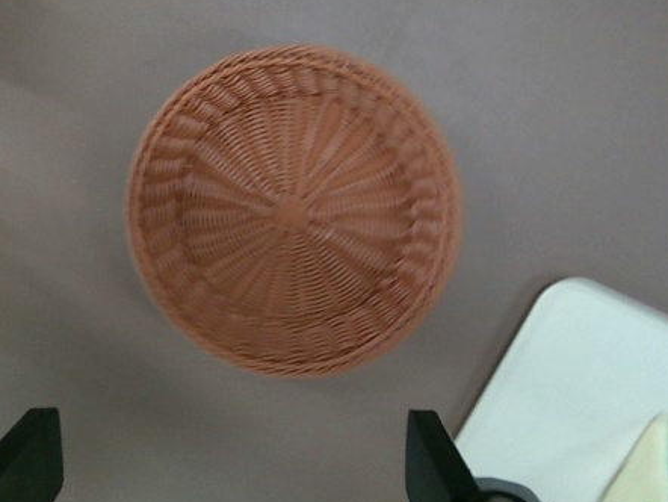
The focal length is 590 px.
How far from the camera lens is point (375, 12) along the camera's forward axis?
0.522 meters

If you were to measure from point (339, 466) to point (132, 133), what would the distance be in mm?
399

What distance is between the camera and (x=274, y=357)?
54.7cm

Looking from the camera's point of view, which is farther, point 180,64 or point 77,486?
point 77,486

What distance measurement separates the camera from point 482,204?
21.98 inches

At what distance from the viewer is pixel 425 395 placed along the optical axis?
601mm

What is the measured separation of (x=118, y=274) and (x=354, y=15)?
13.36 inches

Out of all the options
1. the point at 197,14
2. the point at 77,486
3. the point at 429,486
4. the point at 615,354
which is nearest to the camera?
the point at 429,486

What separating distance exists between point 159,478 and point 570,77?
0.574 metres

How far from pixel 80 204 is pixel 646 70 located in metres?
0.539

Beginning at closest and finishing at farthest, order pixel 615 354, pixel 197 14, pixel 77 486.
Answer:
pixel 197 14, pixel 615 354, pixel 77 486

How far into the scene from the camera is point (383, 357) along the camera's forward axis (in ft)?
1.945

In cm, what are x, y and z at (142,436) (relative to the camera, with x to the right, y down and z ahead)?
(-20.6, 19.9, 61.9)

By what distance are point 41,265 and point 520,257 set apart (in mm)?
476

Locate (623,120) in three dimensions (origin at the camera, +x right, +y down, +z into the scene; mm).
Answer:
(256, -117, 540)

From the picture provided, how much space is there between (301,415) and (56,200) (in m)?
0.331

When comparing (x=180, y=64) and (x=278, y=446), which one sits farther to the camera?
(x=278, y=446)

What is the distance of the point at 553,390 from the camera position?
1.957 ft

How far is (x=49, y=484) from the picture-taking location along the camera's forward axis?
0.136m

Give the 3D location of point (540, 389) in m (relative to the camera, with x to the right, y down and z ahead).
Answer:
(0.200, 0.135, 0.596)

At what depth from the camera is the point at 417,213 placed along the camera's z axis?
1.769ft

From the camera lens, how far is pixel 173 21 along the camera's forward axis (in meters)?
0.526
